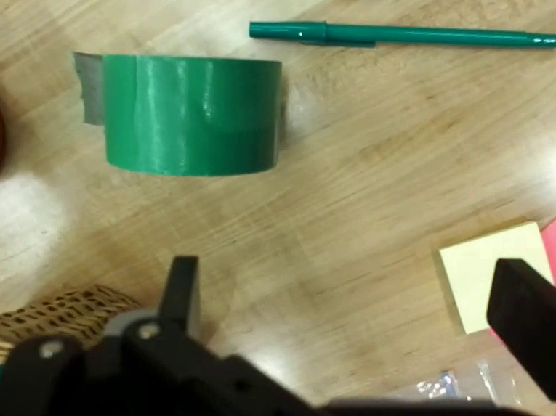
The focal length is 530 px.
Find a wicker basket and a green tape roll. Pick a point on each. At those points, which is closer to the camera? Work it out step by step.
Wicker basket: at (52, 316), depth ~ 26.7 cm
Green tape roll: at (192, 115), depth ~ 21.3 cm
Compare the depths: 21.3 < 26.7
Closer: green tape roll
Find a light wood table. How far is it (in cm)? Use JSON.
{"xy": [350, 212], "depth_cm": 30.3}
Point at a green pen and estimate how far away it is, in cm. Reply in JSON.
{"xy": [407, 33], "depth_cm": 26.6}
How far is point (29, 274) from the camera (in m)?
0.339
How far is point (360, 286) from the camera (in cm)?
31.5
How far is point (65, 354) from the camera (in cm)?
10.3
